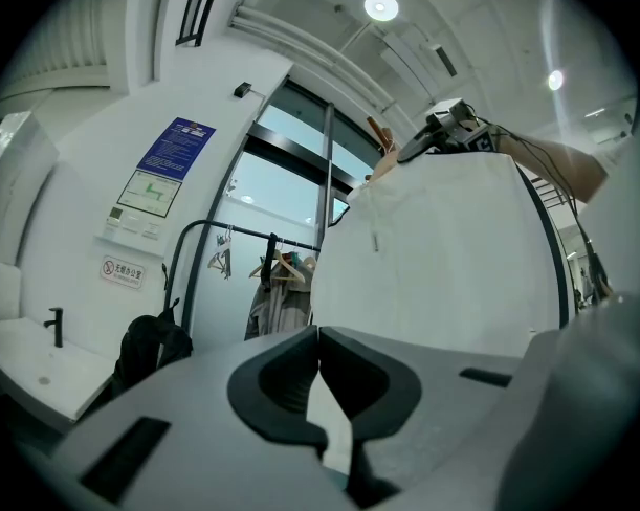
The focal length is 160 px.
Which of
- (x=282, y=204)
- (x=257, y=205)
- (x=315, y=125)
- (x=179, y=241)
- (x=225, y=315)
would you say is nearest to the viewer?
(x=179, y=241)

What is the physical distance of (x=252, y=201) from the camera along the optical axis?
1195mm

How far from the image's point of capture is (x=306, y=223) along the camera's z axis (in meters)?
1.47

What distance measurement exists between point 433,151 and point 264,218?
1.20m

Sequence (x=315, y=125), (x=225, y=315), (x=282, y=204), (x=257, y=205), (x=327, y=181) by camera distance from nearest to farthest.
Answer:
1. (x=225, y=315)
2. (x=257, y=205)
3. (x=282, y=204)
4. (x=327, y=181)
5. (x=315, y=125)

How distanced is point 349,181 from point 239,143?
1268 millimetres

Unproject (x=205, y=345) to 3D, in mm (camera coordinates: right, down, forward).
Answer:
(-721, 575, 803)

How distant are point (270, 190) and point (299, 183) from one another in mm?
342

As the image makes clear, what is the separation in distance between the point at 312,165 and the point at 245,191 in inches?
29.87

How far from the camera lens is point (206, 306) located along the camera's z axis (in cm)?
85.4

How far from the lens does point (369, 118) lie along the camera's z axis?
1.078 ft

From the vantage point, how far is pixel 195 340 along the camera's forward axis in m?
0.77

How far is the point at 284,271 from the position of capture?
0.77m

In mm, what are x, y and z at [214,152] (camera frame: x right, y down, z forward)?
(-623, -605, 725)

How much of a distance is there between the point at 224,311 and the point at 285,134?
1.85 meters

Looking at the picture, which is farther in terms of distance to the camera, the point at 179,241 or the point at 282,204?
the point at 282,204

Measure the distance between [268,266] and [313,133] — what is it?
6.592 feet

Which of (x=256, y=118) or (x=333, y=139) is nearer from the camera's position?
(x=256, y=118)

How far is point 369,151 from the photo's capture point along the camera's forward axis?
2693mm

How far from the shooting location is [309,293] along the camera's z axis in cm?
73.3

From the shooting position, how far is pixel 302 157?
1437mm

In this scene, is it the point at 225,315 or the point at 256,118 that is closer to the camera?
the point at 225,315

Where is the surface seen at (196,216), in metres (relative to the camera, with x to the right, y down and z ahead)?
(-0.605, -0.189, 0.646)
